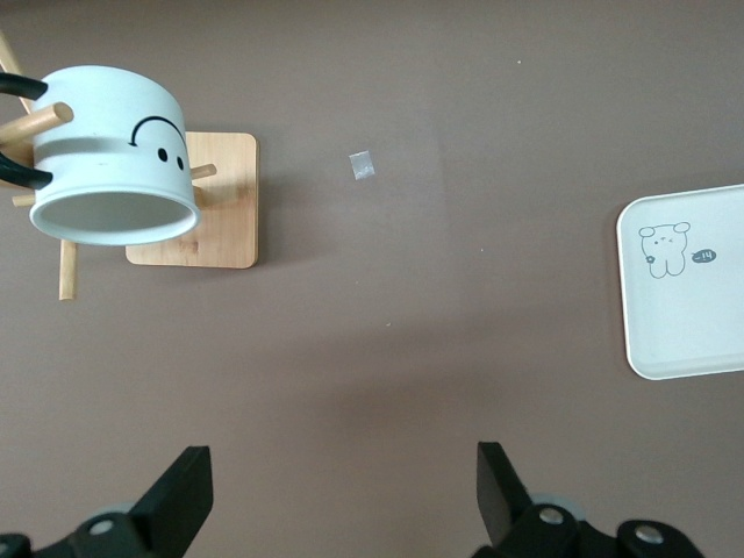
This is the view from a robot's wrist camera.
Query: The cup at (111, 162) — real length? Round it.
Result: 12 cm
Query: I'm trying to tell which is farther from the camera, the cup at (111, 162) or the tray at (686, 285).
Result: The tray
